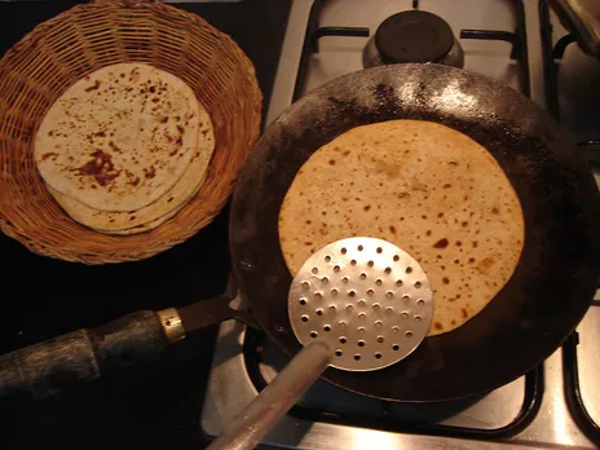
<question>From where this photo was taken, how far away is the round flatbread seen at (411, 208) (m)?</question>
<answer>Maybe 0.658 m.</answer>
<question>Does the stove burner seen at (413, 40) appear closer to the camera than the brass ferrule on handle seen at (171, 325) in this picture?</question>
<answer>no</answer>
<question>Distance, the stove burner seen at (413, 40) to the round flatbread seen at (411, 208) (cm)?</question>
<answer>Approximately 14.4 cm.</answer>
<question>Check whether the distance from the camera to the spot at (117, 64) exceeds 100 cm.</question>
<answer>no</answer>
